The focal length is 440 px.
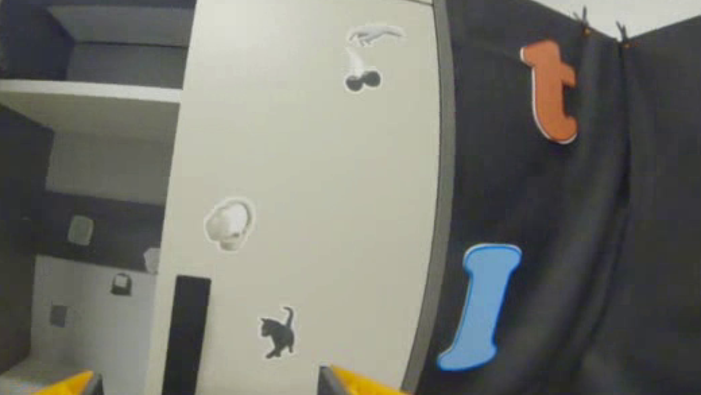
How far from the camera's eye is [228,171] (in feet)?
1.228

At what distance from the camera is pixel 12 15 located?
0.351 metres

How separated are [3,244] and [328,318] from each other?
1.478ft

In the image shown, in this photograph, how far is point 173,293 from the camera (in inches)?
13.47

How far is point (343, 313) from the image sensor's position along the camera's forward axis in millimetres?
397

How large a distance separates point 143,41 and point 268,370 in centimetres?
58.8

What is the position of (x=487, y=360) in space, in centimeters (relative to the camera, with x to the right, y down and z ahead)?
(34.2, 40.7, 90.1)

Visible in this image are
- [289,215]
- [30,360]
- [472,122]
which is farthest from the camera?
[472,122]

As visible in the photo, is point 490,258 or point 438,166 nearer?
point 438,166

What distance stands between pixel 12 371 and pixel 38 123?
0.457m

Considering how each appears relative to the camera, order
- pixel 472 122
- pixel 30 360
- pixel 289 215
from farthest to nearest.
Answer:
pixel 472 122, pixel 30 360, pixel 289 215

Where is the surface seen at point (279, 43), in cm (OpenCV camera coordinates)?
(-6.1, -17.1, 39.8)

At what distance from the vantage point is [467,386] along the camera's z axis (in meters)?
0.890

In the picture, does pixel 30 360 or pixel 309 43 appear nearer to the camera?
pixel 309 43

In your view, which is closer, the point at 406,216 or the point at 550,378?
the point at 406,216

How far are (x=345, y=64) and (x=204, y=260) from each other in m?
0.255

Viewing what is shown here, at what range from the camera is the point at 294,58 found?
0.400 metres

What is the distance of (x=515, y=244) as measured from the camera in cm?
90.3

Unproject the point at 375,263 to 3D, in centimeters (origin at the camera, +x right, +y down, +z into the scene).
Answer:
(2.6, 7.0, 40.8)

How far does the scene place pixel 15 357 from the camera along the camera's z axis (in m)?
0.489

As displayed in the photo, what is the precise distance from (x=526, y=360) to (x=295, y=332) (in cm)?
80.4

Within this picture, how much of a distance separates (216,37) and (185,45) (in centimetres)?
29.9

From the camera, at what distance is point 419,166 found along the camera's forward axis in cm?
42.7
